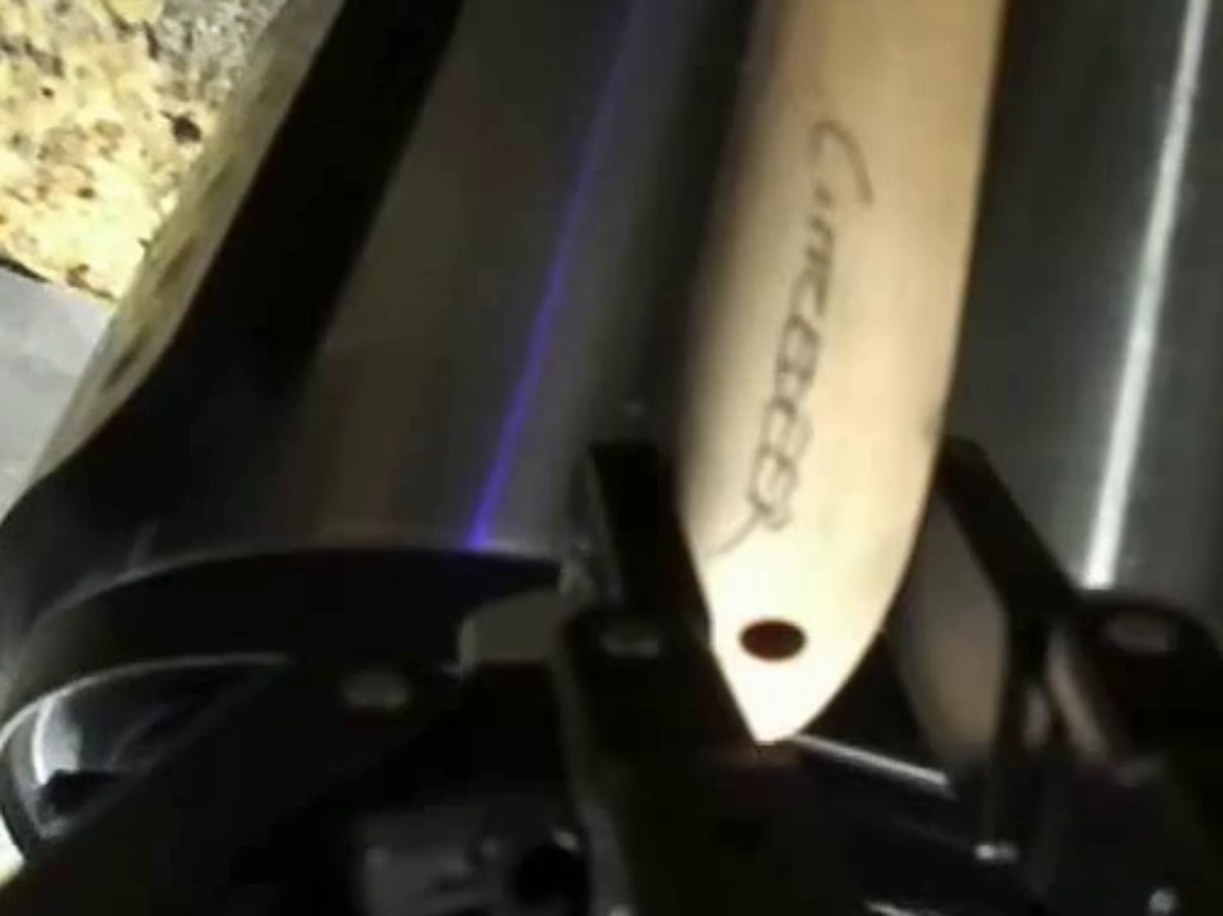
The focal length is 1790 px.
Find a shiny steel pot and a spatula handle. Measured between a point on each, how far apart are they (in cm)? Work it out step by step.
Shiny steel pot: pixel (1170, 227), depth: about 23.5 cm
Spatula handle: pixel (888, 8), depth: about 15.0 cm
Difference across the image: about 5.8 cm
Depth difference = 23.5 - 15.0 = 8.5 cm
Distance = sqrt(difference across the image^2 + depth difference^2) = sqrt(5.8^2 + 8.5^2) = 10.3 cm
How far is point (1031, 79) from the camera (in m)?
0.243
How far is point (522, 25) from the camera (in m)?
0.266
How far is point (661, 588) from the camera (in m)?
0.138
